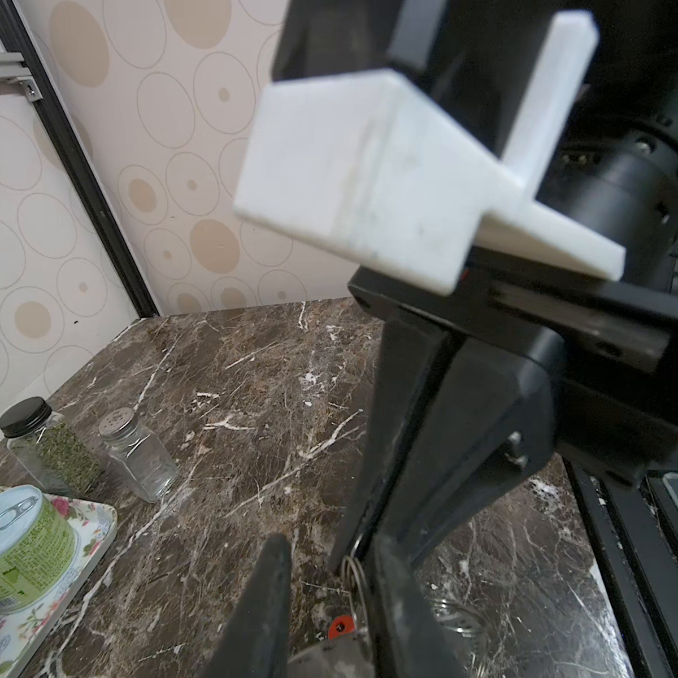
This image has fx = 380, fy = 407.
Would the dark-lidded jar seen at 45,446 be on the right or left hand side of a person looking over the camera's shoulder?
left
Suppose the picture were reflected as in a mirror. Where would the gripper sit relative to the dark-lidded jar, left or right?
left
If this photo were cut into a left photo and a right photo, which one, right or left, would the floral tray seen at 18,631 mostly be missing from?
right
